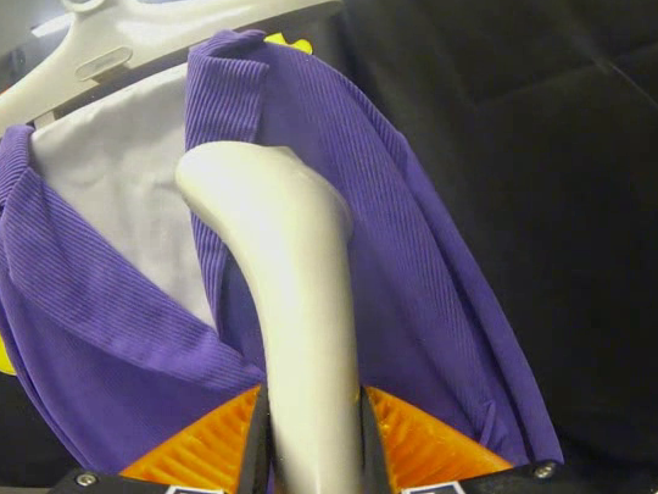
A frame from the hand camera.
The z-distance from the camera to the cream garment steamer at (300,312) is 0.126 meters.
The camera is separated from the purple shirt at (91,336) by 0.202 meters.
The straight-line distance between the cream garment steamer at (300,312) and the purple shirt at (91,336) is 0.156 meters.
